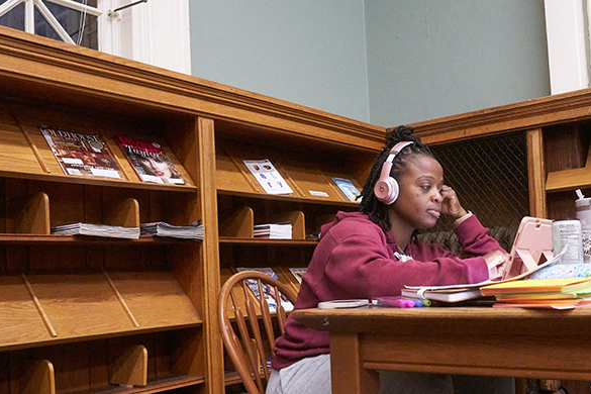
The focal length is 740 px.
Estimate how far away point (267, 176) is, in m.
3.066
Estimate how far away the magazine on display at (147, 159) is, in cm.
262.5
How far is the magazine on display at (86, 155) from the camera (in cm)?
244.1
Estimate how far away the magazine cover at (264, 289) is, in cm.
295.9
